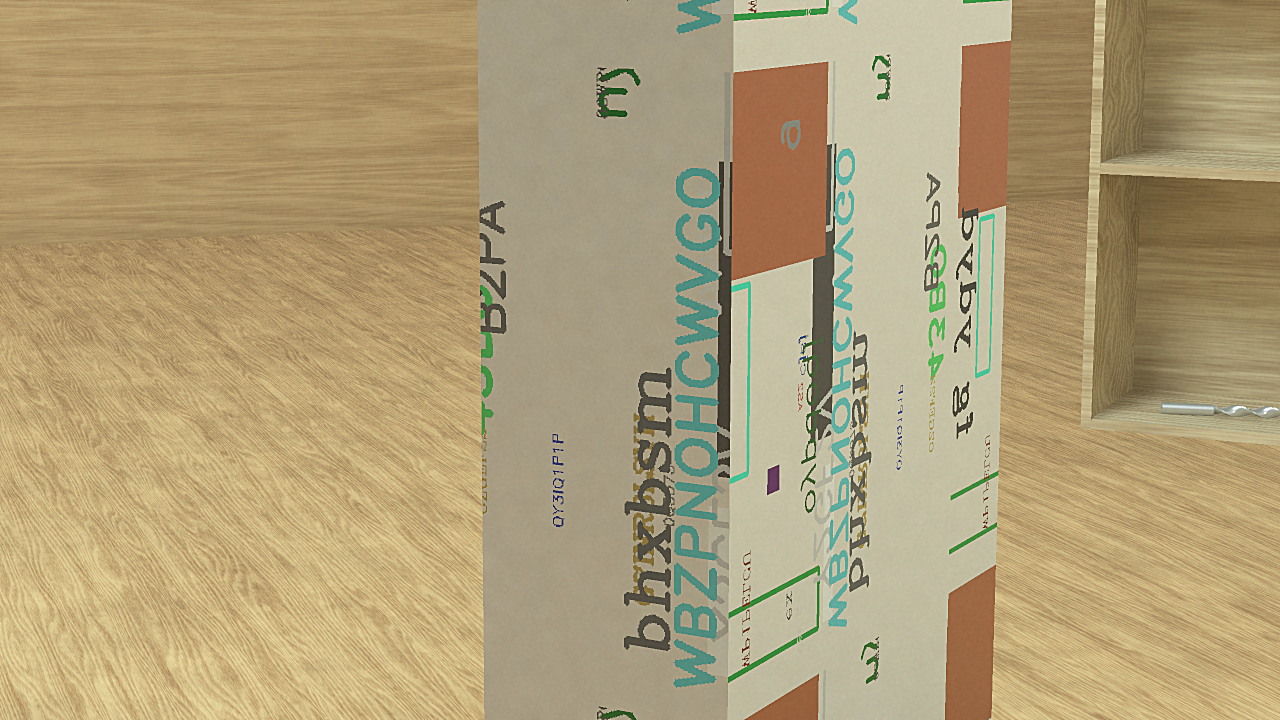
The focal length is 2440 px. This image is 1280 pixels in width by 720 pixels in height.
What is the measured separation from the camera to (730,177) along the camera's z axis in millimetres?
315

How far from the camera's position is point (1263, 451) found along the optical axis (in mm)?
2197

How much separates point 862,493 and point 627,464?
0.154 ft

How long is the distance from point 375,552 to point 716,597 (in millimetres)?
1533

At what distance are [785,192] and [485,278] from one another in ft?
0.141

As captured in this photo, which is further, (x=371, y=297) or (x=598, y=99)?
(x=371, y=297)

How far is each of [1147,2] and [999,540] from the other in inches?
28.53

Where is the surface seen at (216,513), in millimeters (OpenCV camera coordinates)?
(-340, 123, 1960)

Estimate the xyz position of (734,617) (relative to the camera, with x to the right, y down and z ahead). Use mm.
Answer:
(13, 34, 327)

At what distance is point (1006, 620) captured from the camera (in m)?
1.665

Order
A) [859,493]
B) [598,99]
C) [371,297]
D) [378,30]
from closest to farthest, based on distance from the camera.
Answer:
[598,99], [859,493], [371,297], [378,30]

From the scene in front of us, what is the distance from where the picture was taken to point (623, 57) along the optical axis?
0.320 metres

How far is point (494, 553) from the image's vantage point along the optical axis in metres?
0.342

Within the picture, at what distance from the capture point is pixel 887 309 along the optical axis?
1.190 ft

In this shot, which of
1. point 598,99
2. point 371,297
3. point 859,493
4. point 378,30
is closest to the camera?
point 598,99

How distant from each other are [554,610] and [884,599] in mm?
59

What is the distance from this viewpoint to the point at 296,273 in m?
3.288

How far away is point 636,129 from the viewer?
0.321 meters

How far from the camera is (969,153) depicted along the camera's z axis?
1.265ft

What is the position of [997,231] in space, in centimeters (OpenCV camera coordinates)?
(5.8, -2.1, 39.9)

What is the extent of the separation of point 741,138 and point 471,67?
137.32 inches
